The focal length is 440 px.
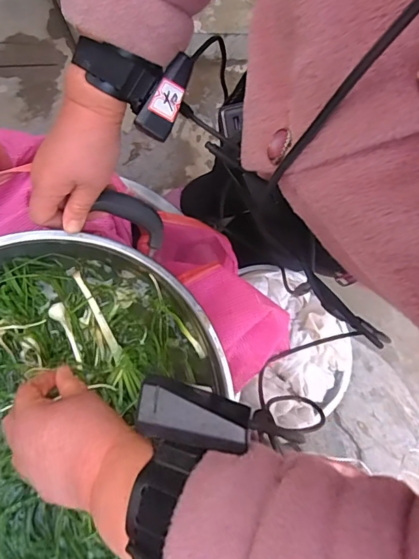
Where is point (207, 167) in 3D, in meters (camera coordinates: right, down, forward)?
(-0.016, -0.325, 1.199)

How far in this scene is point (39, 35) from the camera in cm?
118.0

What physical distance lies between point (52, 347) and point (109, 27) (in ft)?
1.010

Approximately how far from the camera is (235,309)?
545 mm

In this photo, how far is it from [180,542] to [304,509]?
6.4 centimetres

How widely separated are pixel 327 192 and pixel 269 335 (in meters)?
0.340

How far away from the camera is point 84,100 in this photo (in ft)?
1.010

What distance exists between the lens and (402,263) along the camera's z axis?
0.710 ft

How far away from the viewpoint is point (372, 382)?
1131mm

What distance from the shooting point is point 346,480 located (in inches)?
10.58

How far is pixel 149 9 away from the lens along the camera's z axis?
266mm

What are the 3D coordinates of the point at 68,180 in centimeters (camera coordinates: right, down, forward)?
(-11.4, -8.2, 33.0)

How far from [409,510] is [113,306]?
0.954 feet

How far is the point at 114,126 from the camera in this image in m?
0.325

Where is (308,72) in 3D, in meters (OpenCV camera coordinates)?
(0.048, -0.106, 0.214)

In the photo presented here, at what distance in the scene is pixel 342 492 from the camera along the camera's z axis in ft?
0.860

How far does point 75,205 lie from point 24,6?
124.2 cm

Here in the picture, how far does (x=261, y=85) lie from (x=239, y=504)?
23.6 cm
